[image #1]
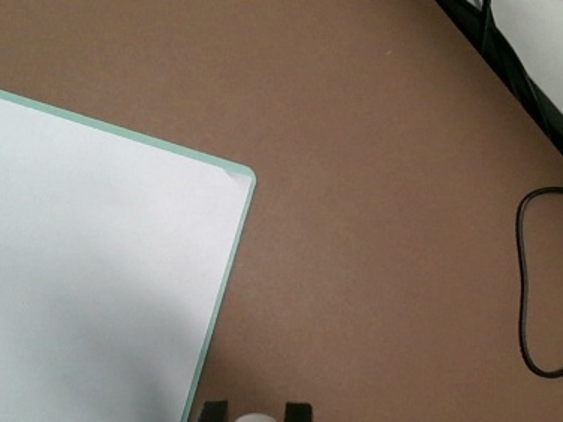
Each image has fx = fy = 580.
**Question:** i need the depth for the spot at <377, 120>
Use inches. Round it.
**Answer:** 15

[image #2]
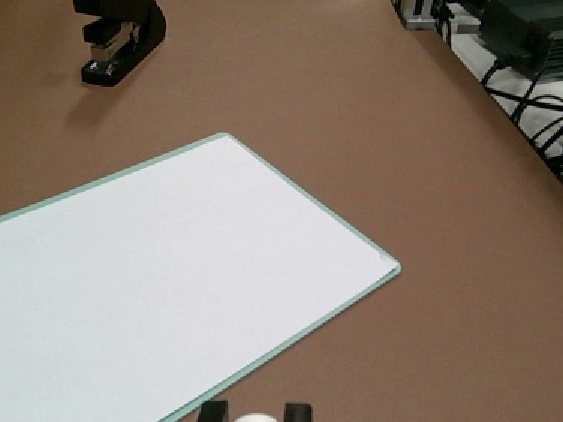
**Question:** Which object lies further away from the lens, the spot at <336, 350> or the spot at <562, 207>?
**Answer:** spot at <562, 207>

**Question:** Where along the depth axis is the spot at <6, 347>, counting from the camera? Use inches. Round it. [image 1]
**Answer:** 13

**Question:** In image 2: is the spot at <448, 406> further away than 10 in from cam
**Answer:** yes

